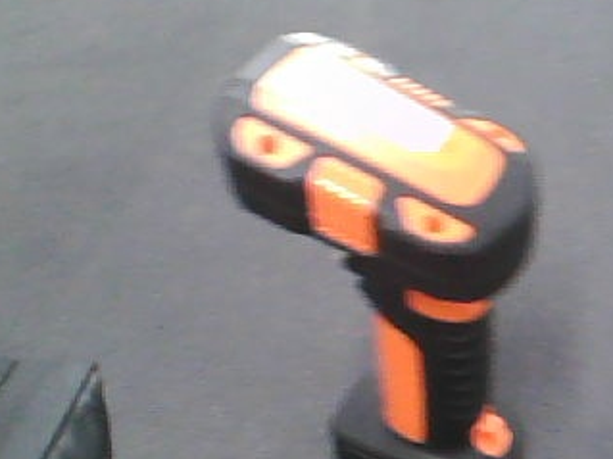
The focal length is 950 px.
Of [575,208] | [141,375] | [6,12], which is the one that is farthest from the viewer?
[6,12]

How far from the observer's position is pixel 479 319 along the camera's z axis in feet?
1.102

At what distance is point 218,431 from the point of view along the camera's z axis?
44.1 centimetres

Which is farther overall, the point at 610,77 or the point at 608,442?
the point at 610,77

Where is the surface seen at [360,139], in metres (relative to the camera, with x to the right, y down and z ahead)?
(0.017, -0.029, 0.302)

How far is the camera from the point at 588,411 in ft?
1.387

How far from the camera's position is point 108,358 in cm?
48.0

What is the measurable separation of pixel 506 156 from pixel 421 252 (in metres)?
0.045

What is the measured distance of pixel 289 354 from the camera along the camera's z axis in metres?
0.468

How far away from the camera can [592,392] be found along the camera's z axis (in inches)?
16.90

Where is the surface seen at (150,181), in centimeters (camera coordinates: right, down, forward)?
(-9.2, -2.9, 58.1)

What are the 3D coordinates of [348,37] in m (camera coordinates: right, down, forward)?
(0.030, -0.140, 0.678)

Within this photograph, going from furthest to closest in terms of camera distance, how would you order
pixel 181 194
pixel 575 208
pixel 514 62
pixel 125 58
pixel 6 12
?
pixel 6 12 → pixel 125 58 → pixel 514 62 → pixel 181 194 → pixel 575 208

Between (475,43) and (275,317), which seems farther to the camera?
(475,43)

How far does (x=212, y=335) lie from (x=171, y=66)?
0.260 meters

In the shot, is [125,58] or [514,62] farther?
[125,58]

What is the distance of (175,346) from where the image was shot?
0.481 meters

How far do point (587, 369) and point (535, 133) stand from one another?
18.5 cm

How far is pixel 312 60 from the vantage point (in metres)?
0.321

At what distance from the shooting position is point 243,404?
1.475 ft

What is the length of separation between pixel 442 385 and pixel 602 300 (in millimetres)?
149

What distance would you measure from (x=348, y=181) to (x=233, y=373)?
0.635ft

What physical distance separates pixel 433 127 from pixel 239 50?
396 mm
